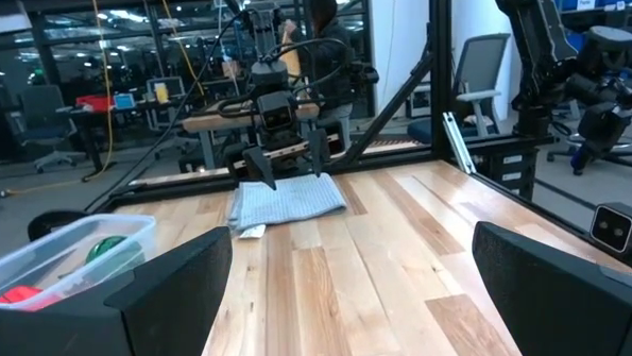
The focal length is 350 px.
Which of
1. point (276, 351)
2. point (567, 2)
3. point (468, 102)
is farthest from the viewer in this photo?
point (567, 2)

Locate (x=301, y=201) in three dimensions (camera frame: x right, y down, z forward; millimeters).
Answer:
(-27, 42, 623)

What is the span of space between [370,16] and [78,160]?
448.7 cm

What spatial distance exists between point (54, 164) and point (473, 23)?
17.863ft

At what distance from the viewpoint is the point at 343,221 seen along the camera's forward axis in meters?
0.554

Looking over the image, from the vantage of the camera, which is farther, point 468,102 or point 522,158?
point 468,102

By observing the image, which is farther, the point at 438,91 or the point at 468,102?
the point at 468,102

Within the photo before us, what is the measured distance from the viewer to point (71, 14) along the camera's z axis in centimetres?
443.6

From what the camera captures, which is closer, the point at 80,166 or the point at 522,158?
the point at 522,158

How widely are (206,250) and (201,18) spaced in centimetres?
527.7

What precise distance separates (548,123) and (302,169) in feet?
1.946

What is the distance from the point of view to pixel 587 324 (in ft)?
0.215

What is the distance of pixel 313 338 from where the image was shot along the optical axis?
327mm

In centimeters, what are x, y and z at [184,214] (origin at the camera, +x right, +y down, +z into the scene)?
(-25.1, 6.9, 65.5)

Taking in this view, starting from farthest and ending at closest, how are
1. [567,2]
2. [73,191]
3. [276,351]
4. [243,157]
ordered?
[567,2] > [73,191] > [243,157] > [276,351]

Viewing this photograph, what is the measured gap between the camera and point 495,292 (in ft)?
0.310

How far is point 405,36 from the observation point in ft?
16.498

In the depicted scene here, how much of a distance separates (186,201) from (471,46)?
2363 millimetres

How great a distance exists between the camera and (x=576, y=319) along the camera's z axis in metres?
0.068

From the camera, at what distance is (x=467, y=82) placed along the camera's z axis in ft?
7.775

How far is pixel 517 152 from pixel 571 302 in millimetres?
857

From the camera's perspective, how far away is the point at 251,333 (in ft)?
1.122

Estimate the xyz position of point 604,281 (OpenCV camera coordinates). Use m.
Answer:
(0.057, 0.020, 0.066)
